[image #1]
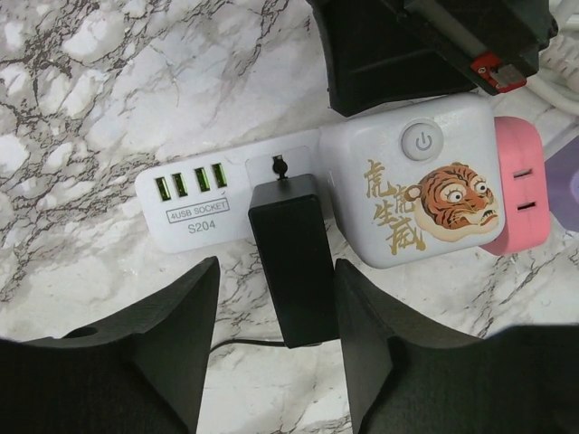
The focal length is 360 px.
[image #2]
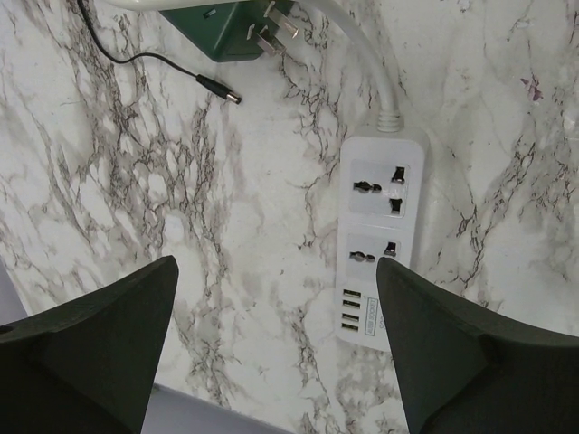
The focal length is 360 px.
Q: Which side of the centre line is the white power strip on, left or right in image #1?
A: left
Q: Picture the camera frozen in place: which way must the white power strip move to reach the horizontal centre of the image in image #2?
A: left
